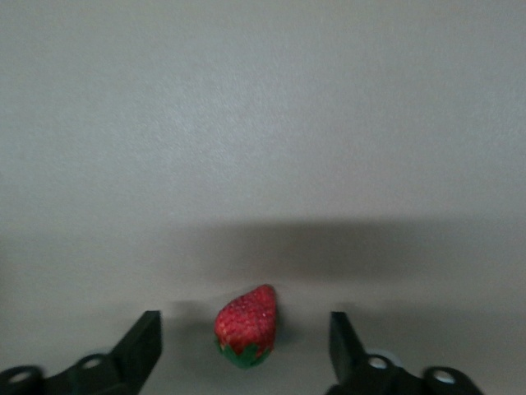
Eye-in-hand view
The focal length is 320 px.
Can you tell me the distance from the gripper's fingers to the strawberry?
Approx. 0.8 inches
